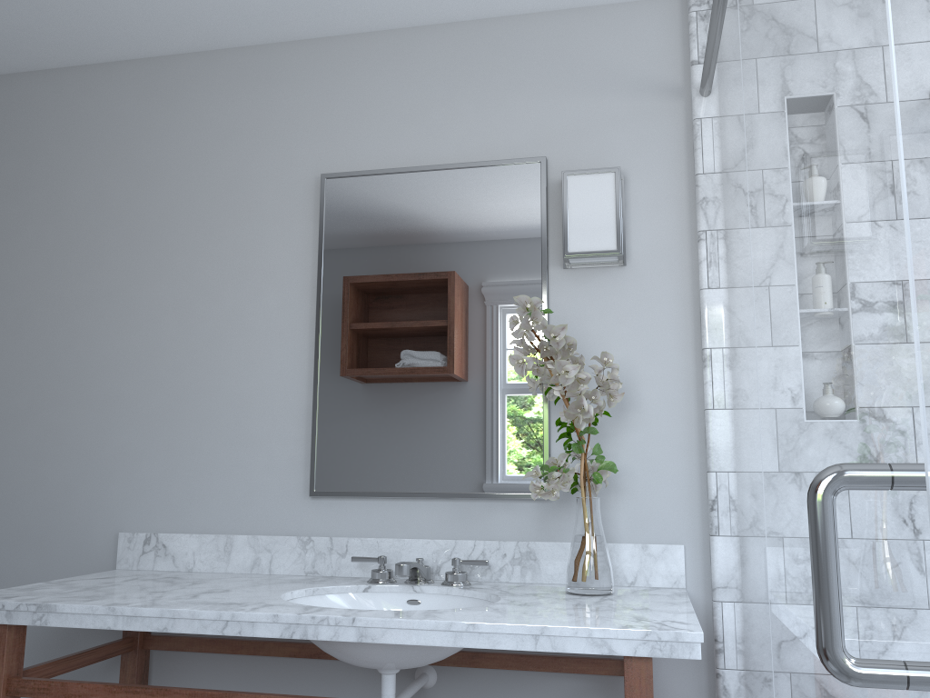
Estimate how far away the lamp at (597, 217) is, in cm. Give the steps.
Endpoints: (592, 168), (596, 266)
True size ≈ 27.5 cm
Apparent size = √((596 − 592)² + (266 − 168)²) = 98 px
Focal length ≈ 810 px
Depth = focal length × true size / apparent size = 810 × 27.5 / 98 = 227.3 cm
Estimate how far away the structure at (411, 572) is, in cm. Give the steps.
Endpoints: (353, 561), (488, 565)
True size ≈ 36.2 cm
Apparent size = √((488 − 353)² + (565 − 561)²) = 135 px
Depth = focal length × true size / apparent size = 810 × 36.2 / 135 = 217.2 cm
